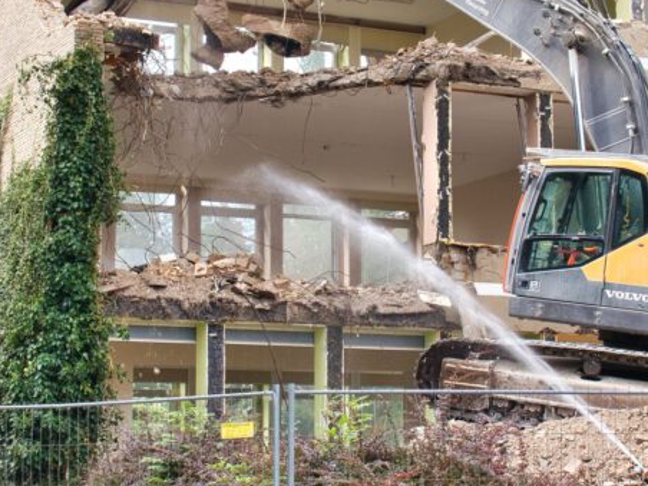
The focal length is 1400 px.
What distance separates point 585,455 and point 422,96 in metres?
10.3

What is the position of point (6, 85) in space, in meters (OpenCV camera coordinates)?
(-4.75, -2.36, 21.14)

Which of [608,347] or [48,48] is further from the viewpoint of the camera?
[48,48]

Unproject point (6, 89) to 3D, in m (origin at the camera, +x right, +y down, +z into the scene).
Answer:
(-4.73, -2.29, 21.07)

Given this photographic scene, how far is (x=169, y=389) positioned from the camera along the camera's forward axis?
95.6 ft

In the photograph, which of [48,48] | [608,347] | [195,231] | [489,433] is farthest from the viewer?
[195,231]

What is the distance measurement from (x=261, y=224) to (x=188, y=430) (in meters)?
21.3

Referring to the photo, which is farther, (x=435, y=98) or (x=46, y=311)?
(x=435, y=98)

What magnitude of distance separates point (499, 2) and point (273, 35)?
4.51 meters

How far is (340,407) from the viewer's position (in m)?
12.1

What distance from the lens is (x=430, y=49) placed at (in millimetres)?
21912

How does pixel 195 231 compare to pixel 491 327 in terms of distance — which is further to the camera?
pixel 195 231

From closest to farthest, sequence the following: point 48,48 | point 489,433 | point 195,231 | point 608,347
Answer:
1. point 489,433
2. point 608,347
3. point 48,48
4. point 195,231

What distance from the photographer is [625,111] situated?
16.8 m

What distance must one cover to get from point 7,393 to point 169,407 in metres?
6.22

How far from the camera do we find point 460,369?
16.9 meters

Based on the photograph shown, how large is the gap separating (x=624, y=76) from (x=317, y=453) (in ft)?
27.5

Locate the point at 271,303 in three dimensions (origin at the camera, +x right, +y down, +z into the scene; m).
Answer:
(-0.74, 0.85, 20.02)

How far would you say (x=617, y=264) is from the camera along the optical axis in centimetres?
1567

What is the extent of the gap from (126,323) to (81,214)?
197 centimetres

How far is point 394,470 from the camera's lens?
9986 millimetres

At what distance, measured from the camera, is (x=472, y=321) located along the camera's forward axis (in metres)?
21.0

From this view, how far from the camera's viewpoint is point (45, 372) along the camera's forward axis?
1758cm
